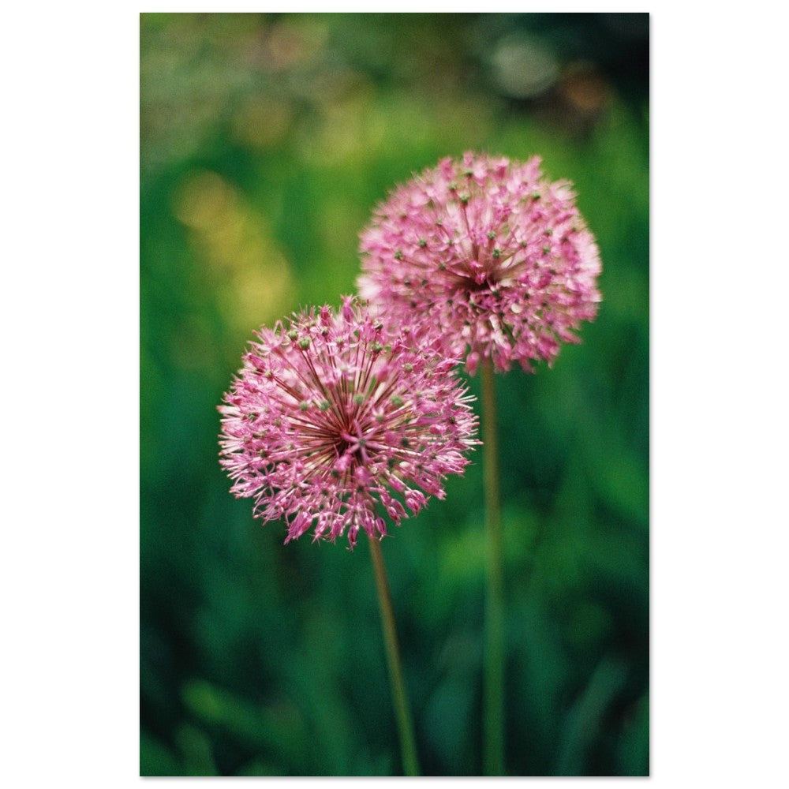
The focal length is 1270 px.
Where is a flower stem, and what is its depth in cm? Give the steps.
Location: (493, 586)
Edge pixels: (487, 359), (496, 772)
Size in pixels = sqrt((496 - 487)^2 + (772 - 359)^2) = 413 px
Actual size ≈ 16.0 cm
Depth = focal length * actual size / size in pixels = 1270 * 16.0 / 413 = 49.2 cm
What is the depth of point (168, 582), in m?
0.623
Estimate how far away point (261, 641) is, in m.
0.591
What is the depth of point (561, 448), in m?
0.649
